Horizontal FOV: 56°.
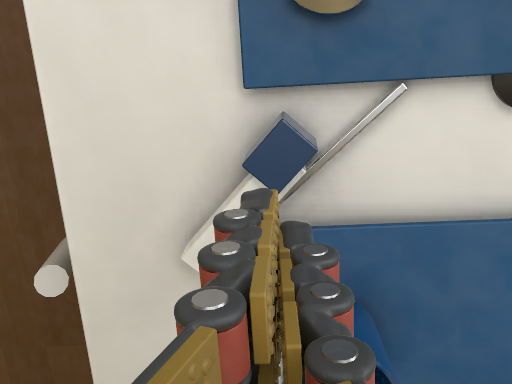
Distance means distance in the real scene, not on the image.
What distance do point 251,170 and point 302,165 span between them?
40 mm

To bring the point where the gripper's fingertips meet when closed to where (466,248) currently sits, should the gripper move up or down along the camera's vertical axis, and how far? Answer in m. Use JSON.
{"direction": "down", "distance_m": 0.024}

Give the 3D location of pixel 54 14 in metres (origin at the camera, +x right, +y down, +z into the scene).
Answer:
(-0.163, -0.144, 0.392)

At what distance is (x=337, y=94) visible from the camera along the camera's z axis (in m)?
0.400

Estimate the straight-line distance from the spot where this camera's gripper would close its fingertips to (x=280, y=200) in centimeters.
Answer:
25.6

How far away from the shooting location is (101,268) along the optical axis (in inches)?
17.99

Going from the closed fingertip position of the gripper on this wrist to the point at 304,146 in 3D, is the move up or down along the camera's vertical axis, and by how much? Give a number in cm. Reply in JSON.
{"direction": "up", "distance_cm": 6.0}

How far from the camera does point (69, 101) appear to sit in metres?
0.412

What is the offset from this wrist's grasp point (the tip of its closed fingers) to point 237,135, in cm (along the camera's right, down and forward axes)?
(-2.4, -7.3, 24.7)

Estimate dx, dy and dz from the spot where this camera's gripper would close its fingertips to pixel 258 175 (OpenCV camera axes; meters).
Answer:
(-0.006, -0.038, 0.215)

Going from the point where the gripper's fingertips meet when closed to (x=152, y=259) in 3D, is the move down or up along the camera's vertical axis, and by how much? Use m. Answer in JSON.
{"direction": "down", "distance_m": 0.038}

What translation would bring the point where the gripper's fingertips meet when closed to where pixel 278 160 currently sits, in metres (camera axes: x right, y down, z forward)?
(0.010, -0.049, 0.210)

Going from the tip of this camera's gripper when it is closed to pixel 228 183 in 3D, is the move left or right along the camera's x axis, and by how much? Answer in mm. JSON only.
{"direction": "left", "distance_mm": 32}

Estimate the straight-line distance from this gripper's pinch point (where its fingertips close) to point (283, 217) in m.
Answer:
0.267

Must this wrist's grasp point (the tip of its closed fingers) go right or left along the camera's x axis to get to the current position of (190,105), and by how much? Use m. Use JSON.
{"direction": "left", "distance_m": 0.063}

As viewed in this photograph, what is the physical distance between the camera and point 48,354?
148.8cm

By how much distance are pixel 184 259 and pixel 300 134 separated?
147 millimetres

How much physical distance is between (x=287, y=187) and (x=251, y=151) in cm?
4.1

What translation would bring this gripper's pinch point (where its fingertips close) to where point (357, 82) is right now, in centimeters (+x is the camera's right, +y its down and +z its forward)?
(7.3, -11.2, 21.9)

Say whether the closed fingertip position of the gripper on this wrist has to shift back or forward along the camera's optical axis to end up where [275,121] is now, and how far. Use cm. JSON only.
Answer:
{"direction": "forward", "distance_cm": 22.5}
